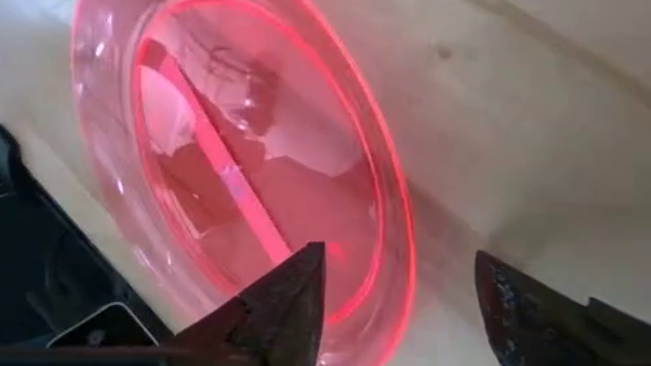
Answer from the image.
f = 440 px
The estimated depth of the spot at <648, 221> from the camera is 8.3 centimeters.
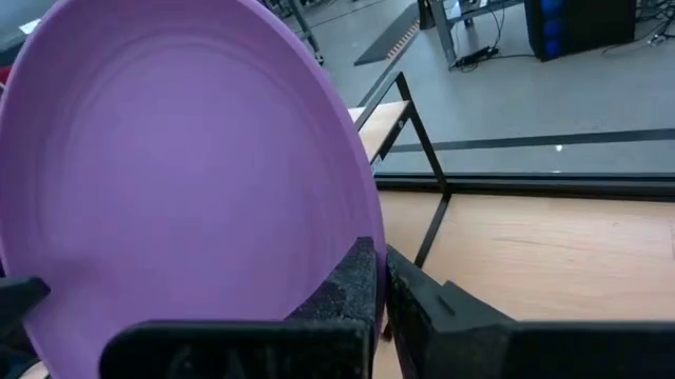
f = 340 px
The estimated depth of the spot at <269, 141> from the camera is 12.8 centimeters.
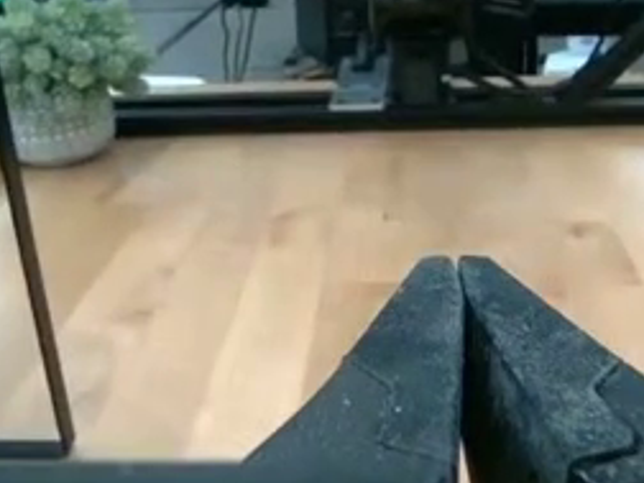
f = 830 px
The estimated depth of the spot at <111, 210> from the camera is 62.5 centimeters.
